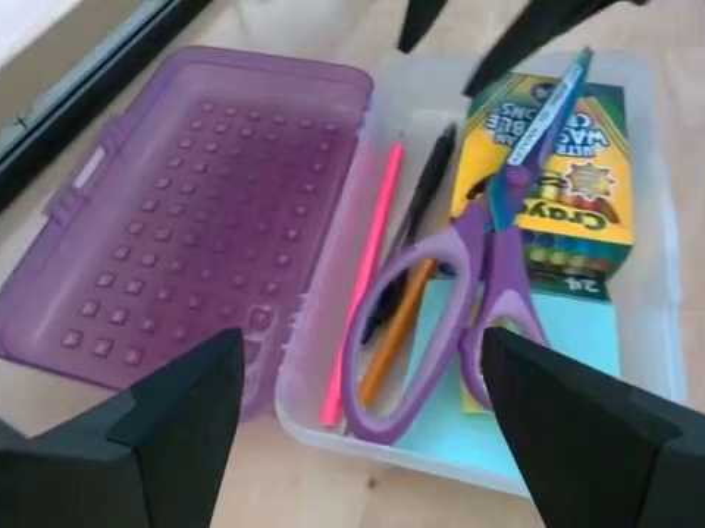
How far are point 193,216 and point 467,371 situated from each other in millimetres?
174

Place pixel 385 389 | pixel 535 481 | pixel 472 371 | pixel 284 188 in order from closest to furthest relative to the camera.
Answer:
1. pixel 535 481
2. pixel 472 371
3. pixel 385 389
4. pixel 284 188

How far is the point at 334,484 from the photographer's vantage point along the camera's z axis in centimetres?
18.1

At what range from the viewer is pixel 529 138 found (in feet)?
0.682

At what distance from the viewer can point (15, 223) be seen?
29.6cm

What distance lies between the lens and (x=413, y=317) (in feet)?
0.685

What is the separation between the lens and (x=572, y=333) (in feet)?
0.592

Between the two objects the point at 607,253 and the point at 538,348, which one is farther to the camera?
the point at 607,253

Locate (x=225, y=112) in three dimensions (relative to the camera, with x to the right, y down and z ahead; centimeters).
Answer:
(-8.4, -10.0, 30.7)

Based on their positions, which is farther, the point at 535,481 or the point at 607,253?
the point at 607,253

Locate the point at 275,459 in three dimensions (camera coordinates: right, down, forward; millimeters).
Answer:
(-31, 79, 189)

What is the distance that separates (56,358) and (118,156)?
0.388ft

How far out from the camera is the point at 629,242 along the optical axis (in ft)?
0.612

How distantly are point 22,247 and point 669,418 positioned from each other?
0.331 m

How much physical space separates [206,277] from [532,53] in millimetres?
182

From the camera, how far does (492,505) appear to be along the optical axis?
0.561ft

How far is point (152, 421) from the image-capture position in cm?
6.3
